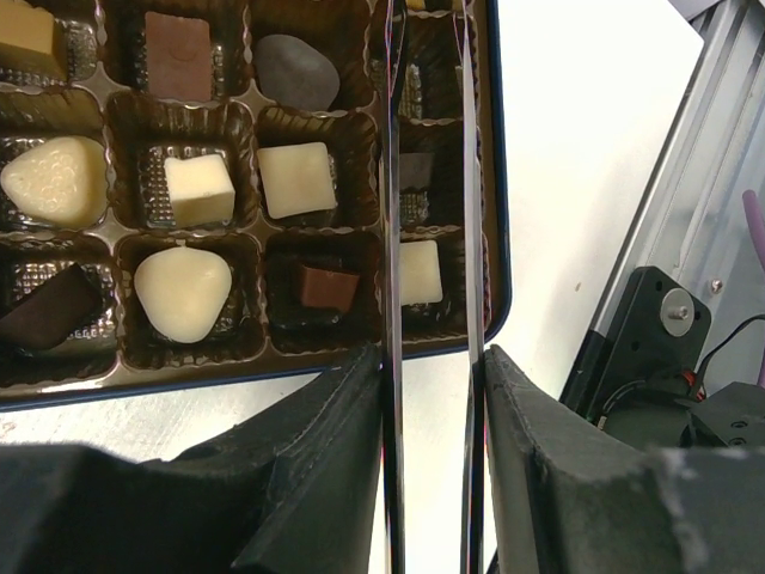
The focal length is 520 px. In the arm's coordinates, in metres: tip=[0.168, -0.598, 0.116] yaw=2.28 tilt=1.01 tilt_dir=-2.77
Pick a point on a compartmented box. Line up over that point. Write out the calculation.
Compartmented box: pixel (12, 108)
Where the gripper would land: (340, 337)
Error right in the image ≈ -0.114 m
Error up in the image ≈ 0.074 m
Image right, in the arm's axes = (cos(yaw), sin(yaw)) = (cos(2.28), sin(2.28)) = (-0.651, 0.759)
Image up, in the arm's axes = (-sin(yaw), cos(yaw)) = (-0.759, -0.651)
Move = error right × image right + error up × image up = -0.114 × (-0.651, 0.759) + 0.074 × (-0.759, -0.651) = (0.018, -0.135) m
New position = tip + move = (0.168, -0.598) + (0.018, -0.135) = (0.186, -0.733) m
Distance to move = √(0.018² + (-0.135)²) = 0.136 m
Lined up before the move (within 0.02 m)? 0.136 ≥ 0.02, so no
